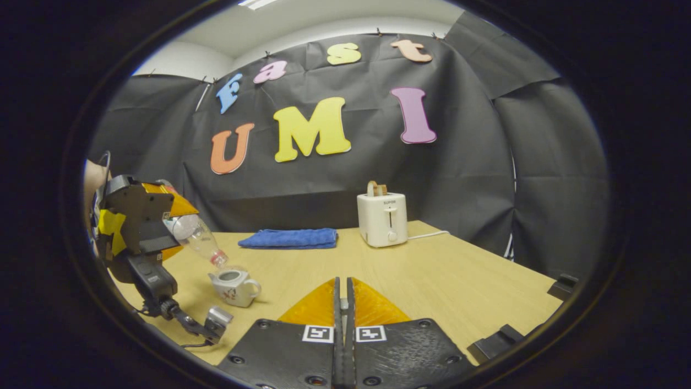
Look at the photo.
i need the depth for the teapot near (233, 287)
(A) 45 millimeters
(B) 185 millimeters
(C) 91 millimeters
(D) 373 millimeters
(B)
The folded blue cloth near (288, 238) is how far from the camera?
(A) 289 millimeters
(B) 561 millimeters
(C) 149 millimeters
(B)
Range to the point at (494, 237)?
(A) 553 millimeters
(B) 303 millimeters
(A)
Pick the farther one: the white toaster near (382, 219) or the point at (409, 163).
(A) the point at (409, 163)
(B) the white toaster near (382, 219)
(A)
